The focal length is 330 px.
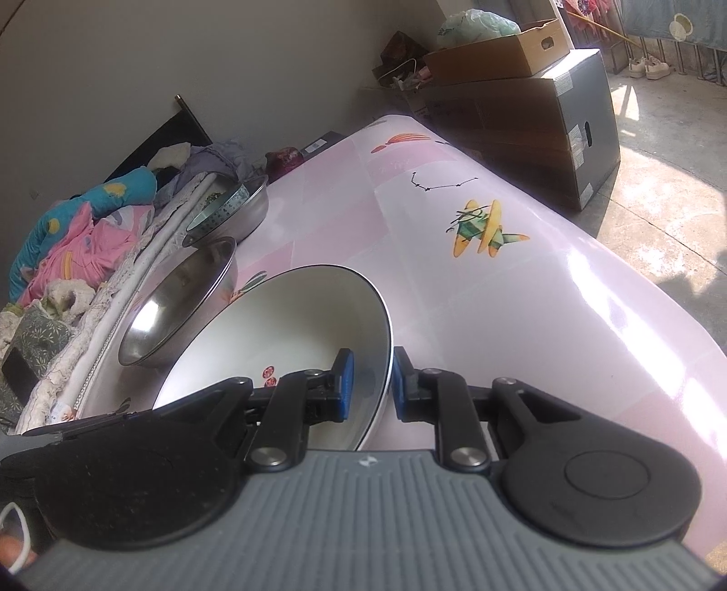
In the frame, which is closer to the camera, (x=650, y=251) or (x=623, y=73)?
(x=650, y=251)

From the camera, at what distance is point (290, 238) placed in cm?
37.7

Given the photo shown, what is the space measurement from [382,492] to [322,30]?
2.123 metres

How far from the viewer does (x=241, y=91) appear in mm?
1685

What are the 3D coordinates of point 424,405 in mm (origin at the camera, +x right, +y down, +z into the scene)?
(16, 38, 93)

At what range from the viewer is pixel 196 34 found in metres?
1.423

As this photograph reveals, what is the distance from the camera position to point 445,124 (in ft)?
3.651

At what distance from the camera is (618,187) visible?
0.830m

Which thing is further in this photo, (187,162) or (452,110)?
(187,162)

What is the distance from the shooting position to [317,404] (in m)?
0.091

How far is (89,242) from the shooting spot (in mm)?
847

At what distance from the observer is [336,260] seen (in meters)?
0.285

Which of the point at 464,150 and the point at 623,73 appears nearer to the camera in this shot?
the point at 464,150

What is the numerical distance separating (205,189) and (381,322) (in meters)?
1.499

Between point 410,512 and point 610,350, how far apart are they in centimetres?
12.3

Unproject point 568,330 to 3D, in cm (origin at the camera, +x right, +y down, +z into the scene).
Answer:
(9.2, 2.5, 13.6)

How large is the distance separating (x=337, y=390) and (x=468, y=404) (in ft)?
0.128

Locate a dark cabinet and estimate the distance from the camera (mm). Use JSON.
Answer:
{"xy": [545, 118], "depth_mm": 733}
